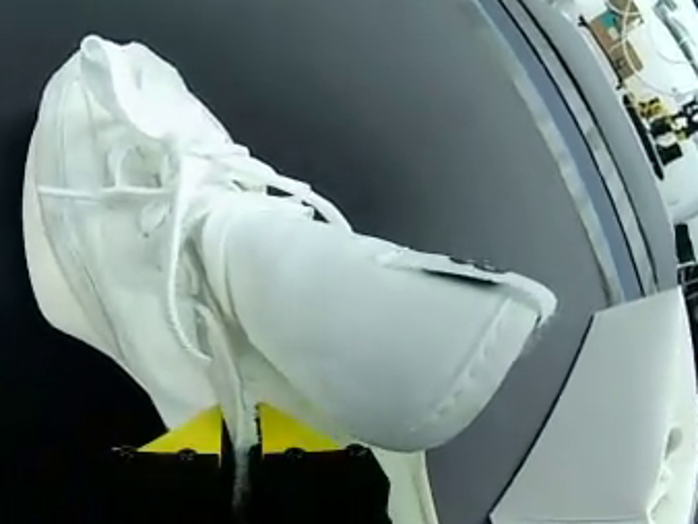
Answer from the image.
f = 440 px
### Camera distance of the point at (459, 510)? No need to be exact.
Roughly 0.29 metres.

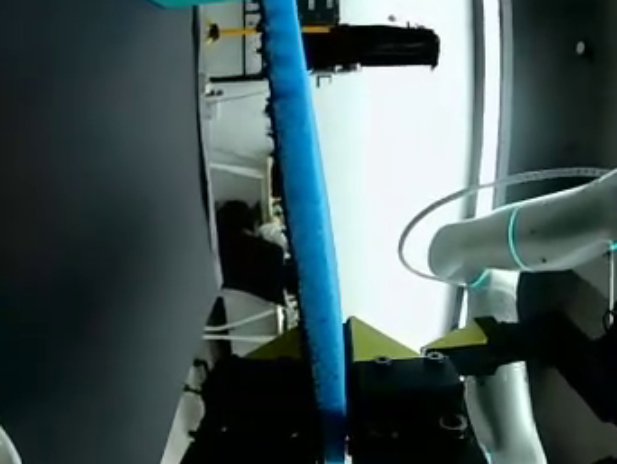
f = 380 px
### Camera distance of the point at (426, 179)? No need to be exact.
Roughly 3.20 metres.

